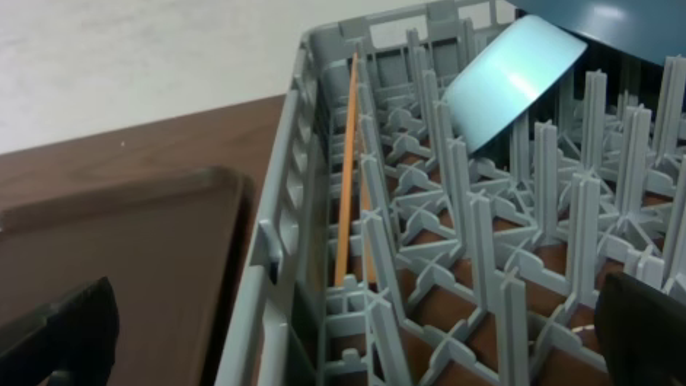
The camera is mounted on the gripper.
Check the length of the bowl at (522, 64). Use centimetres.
9.9
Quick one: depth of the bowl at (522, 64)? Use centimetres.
31.3
